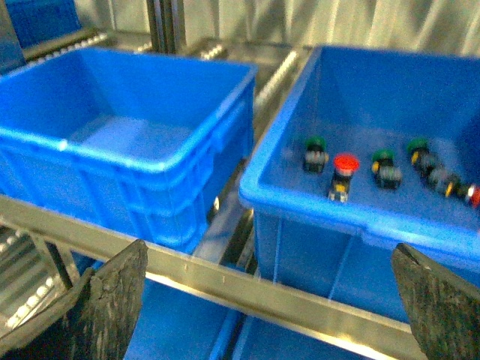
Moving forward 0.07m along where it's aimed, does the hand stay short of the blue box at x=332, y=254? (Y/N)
Y
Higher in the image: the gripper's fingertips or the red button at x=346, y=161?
the red button at x=346, y=161
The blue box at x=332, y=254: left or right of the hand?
right
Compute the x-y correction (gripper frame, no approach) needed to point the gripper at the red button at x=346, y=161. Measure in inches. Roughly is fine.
7in to the right / 6in down
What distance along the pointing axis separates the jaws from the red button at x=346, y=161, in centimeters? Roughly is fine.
37cm
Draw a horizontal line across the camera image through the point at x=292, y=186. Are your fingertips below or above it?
below
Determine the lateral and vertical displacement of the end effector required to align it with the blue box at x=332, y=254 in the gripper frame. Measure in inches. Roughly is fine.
3in to the right / 6in down
